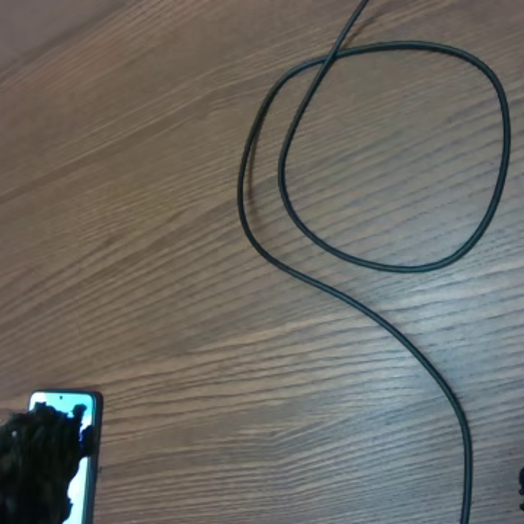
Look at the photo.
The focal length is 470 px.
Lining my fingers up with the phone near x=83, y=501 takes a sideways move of 0.180 meters to the left.
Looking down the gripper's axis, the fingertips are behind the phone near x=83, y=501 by 0.187 meters.
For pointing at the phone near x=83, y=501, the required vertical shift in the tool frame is down.
